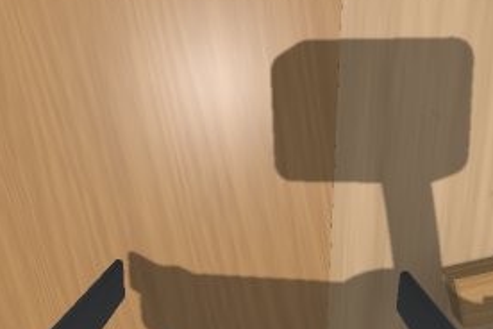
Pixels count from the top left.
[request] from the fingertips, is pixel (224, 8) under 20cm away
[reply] yes
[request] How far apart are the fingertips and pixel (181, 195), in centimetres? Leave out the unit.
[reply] 4.4
